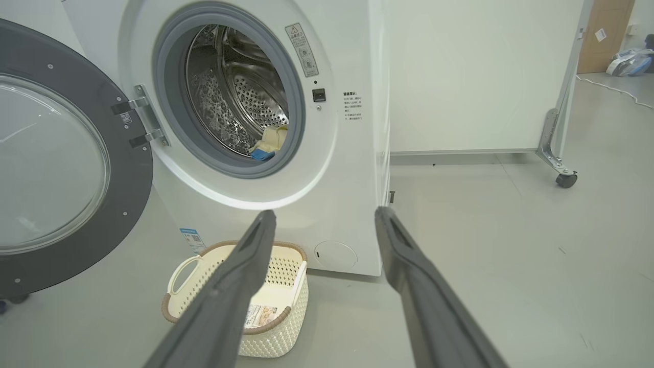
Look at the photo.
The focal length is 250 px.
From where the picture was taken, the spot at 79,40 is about 0.483 m away.
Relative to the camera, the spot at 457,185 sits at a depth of 0.973 m.
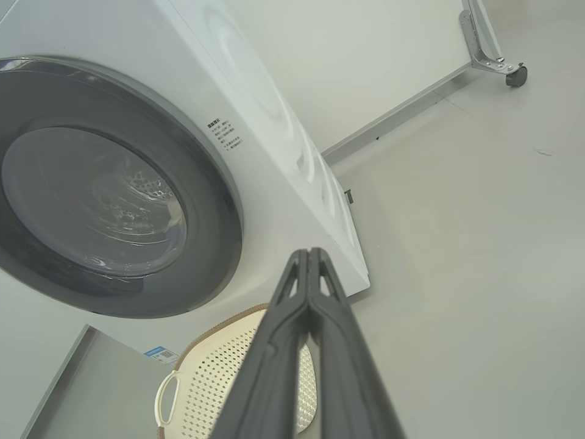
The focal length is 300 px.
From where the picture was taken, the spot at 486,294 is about 0.505 m away.
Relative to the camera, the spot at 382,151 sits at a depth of 1.058 m.
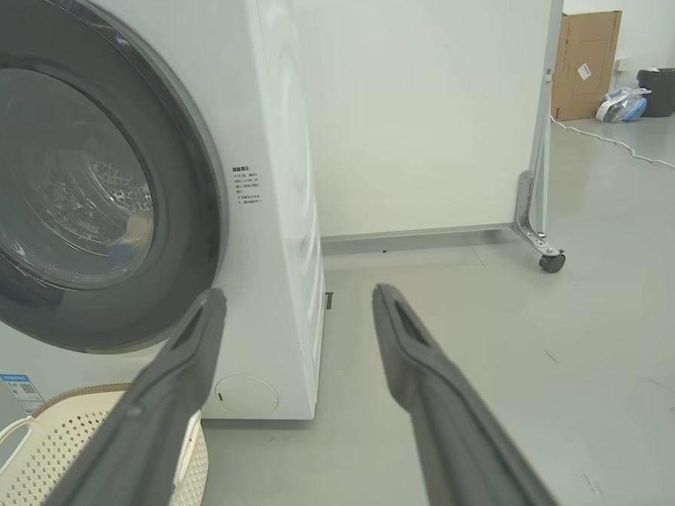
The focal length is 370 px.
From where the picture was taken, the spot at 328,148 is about 1.076 m away.
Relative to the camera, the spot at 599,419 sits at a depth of 0.653 m.
